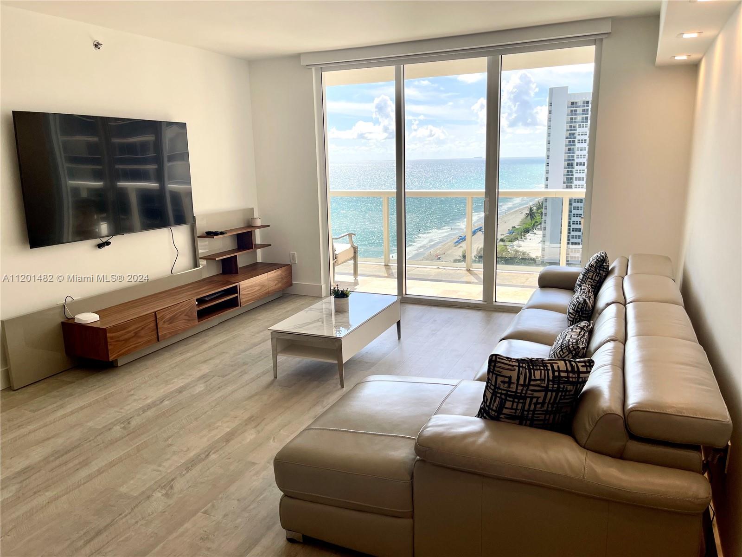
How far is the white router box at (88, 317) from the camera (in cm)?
391.4
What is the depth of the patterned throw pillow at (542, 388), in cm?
178.6
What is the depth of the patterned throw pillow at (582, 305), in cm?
313.3
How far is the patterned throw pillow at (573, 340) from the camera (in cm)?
234.0
